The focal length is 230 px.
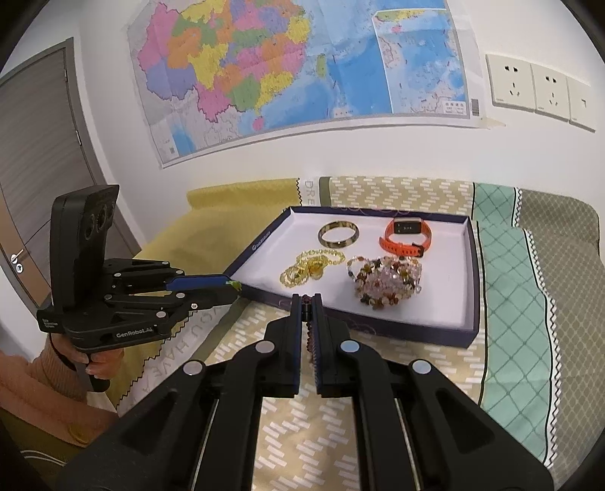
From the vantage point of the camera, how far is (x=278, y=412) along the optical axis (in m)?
0.17

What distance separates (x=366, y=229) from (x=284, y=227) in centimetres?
14.0

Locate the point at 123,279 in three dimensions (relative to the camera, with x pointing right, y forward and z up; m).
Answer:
(-0.165, 0.162, -0.033)

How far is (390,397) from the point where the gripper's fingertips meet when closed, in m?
0.08

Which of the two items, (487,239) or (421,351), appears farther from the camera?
(487,239)

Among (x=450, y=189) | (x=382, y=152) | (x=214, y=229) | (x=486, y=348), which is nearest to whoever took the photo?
(x=486, y=348)

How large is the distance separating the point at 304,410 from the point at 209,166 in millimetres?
635

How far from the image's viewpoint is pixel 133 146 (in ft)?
2.47

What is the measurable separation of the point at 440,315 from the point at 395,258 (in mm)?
98

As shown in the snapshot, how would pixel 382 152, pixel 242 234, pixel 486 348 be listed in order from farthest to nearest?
pixel 242 234 → pixel 382 152 → pixel 486 348

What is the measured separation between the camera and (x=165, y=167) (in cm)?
71.5

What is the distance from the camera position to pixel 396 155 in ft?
1.21

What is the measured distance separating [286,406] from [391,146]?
406 mm

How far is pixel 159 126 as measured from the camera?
600mm

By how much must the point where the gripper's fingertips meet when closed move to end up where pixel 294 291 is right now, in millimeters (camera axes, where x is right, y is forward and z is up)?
(-14, 154, -23)

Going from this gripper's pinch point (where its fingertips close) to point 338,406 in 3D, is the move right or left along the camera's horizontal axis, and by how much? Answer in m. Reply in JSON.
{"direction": "right", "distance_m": 0.028}

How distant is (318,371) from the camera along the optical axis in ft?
0.22

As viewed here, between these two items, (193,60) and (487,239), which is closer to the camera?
(487,239)

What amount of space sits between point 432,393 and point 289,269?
0.899 feet

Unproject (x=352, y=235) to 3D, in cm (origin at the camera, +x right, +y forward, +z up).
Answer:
(7.3, 34.8, 1.2)

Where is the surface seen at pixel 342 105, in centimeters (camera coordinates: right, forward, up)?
(6.6, 35.7, 24.3)

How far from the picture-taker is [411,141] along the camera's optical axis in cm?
34.0

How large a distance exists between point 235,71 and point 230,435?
55.8 cm

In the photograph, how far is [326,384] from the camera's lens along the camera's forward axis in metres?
0.06

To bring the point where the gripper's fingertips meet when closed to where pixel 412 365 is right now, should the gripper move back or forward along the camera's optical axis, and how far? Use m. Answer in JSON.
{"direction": "back", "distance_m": 0.070}

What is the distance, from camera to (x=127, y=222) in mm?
1212
